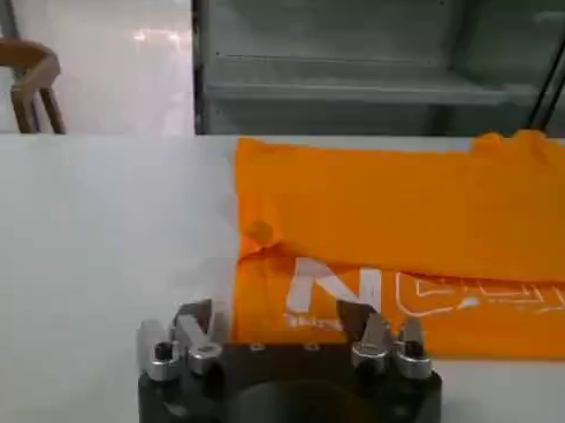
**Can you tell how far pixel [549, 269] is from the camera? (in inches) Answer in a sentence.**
Measured from the camera, pixel [549, 269] is 12.1 inches away.

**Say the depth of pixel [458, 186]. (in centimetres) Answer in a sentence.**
The estimated depth of pixel [458, 186] from the camera is 42.5 centimetres.

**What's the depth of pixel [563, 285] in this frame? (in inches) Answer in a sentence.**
The z-distance from the camera to pixel [563, 285] is 11.5 inches.

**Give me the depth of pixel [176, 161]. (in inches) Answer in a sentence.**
Looking through the camera, pixel [176, 161] is about 16.6 inches away.

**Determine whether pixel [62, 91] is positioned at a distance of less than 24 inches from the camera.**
No

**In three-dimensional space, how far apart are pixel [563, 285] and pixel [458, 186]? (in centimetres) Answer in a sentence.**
Pixel [458, 186] lies at a distance from pixel [563, 285] of about 15.6 centimetres.

